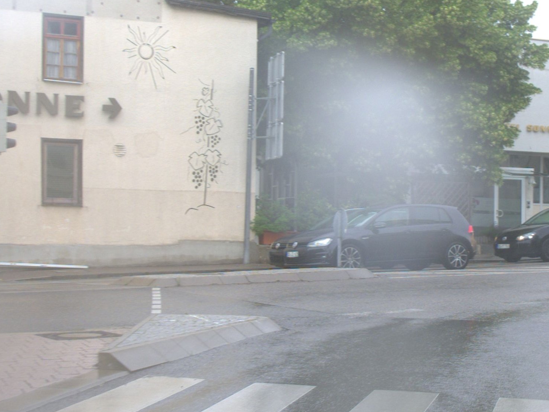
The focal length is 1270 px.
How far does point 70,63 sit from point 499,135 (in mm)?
11977

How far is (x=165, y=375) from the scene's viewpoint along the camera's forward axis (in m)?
10.3

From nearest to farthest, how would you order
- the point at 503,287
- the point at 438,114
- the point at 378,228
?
the point at 503,287 < the point at 378,228 < the point at 438,114

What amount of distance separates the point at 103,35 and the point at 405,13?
9.09 meters

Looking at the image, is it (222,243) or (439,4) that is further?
(439,4)

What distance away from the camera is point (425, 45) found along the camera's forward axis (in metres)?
34.8

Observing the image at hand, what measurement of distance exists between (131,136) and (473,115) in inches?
389

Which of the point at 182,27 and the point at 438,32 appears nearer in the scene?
the point at 182,27

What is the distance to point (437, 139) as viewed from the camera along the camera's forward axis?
3552 centimetres

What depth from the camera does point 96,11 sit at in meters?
31.4

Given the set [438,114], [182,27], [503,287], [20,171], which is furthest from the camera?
[438,114]

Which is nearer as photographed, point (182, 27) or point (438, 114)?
point (182, 27)

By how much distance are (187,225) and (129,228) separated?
1.56 metres

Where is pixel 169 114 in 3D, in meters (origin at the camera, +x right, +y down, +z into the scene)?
(-2.66, -2.31, 32.26)

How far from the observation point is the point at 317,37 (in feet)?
112

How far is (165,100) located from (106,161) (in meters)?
2.21

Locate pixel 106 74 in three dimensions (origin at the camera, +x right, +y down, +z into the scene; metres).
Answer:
(-4.16, -3.25, 31.51)

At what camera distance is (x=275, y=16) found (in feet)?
110

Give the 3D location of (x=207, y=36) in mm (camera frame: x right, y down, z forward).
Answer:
(-1717, -4350, 32739)

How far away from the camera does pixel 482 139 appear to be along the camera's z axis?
3561cm

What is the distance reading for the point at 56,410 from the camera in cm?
873

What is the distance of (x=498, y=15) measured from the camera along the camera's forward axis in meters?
36.5

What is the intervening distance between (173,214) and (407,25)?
28.6 feet
